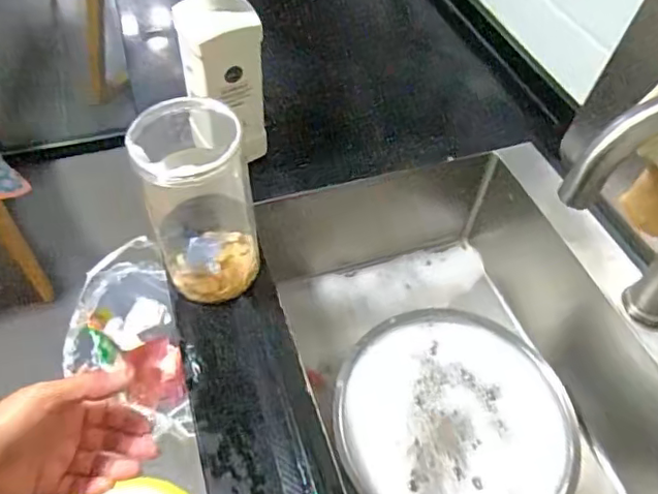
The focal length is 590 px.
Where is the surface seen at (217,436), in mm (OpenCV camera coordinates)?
(-99, 167, 549)

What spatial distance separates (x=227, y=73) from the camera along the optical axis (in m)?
0.647

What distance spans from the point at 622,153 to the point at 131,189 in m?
1.735

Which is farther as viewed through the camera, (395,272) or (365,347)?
(395,272)

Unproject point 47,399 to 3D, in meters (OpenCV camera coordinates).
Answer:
(-0.188, 0.100, 0.411)

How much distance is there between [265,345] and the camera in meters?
0.593

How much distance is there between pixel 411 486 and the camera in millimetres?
639

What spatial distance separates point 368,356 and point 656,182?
1.217 ft

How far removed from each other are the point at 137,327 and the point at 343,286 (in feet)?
0.928

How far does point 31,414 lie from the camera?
15.93 inches

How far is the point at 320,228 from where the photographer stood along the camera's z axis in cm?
89.7

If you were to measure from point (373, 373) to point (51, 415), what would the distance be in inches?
14.65

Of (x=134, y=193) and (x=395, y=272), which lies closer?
(x=395, y=272)

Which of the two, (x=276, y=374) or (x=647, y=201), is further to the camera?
(x=276, y=374)

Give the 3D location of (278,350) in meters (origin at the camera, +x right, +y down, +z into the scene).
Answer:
(-0.049, 0.099, 0.590)

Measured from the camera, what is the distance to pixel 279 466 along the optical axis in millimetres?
536

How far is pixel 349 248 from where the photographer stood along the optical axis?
0.921m

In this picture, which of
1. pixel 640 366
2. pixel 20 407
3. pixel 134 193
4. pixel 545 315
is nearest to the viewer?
pixel 20 407

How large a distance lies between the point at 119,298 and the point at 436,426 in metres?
0.397

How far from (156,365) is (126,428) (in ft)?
0.730

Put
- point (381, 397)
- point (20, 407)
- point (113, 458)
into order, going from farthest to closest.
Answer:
point (381, 397)
point (113, 458)
point (20, 407)

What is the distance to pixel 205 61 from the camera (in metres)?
0.628

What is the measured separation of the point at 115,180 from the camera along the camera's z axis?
6.116ft
